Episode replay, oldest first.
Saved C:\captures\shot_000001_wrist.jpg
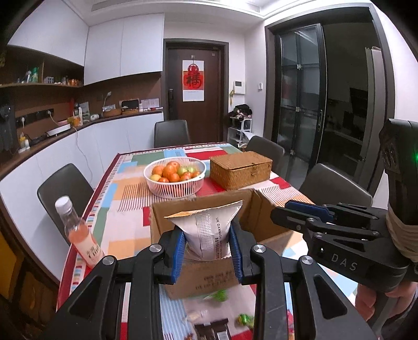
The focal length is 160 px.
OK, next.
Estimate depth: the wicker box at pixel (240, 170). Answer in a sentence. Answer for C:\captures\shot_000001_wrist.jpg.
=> The depth at the wicker box at pixel (240, 170) is 0.623 metres.
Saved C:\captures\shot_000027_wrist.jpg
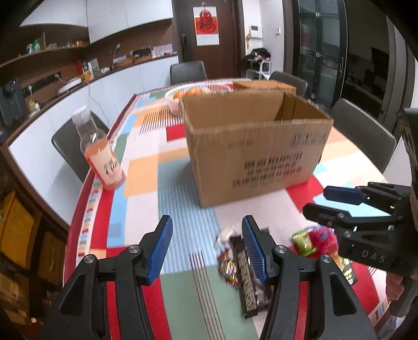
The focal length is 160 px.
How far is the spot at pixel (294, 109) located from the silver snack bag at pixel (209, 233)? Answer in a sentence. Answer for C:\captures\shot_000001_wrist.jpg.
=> The direct distance between the spot at pixel (294, 109) and the silver snack bag at pixel (209, 233) works out to 1.924 metres.
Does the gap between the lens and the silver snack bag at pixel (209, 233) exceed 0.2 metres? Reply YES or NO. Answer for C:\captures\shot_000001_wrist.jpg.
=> NO
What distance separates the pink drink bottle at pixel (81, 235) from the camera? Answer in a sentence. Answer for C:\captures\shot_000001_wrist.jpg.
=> The z-distance from the camera to the pink drink bottle at pixel (81, 235) is 0.256 metres.
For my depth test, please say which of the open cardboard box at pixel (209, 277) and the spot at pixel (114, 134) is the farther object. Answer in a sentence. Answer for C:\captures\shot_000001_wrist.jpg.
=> For the open cardboard box at pixel (209, 277) versus the spot at pixel (114, 134), the deeper object is the spot at pixel (114, 134).
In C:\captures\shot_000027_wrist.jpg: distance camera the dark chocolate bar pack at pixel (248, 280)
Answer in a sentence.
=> The camera is separated from the dark chocolate bar pack at pixel (248, 280) by 0.178 metres.
